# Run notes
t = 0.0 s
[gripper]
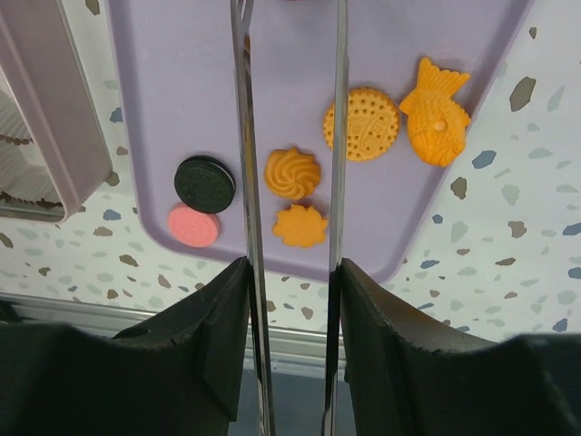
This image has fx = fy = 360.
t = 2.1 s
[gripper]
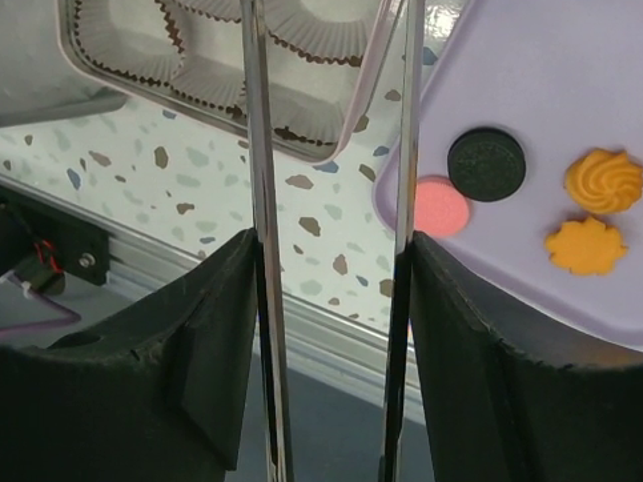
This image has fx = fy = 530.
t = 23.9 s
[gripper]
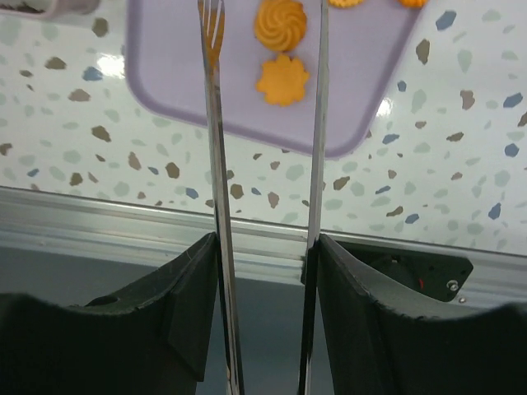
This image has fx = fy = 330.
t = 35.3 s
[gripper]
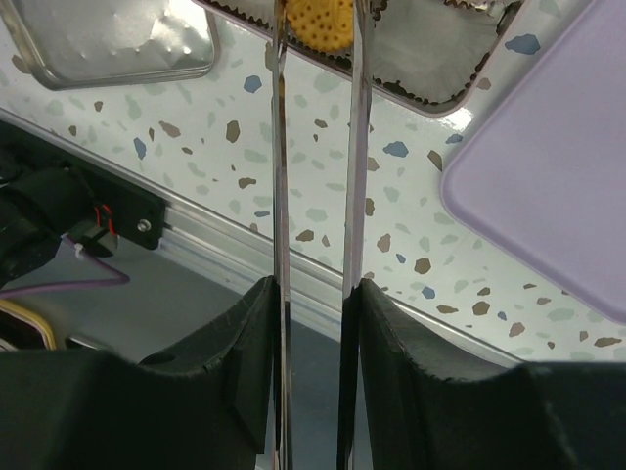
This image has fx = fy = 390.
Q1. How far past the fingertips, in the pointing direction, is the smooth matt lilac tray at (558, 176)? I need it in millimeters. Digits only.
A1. 126

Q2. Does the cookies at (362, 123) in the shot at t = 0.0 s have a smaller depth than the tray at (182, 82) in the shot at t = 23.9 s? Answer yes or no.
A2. yes

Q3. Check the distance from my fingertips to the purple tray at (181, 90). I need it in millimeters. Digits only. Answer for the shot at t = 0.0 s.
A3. 154

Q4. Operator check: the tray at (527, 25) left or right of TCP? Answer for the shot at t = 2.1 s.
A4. right

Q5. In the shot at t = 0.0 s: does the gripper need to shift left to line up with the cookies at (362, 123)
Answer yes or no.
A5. no

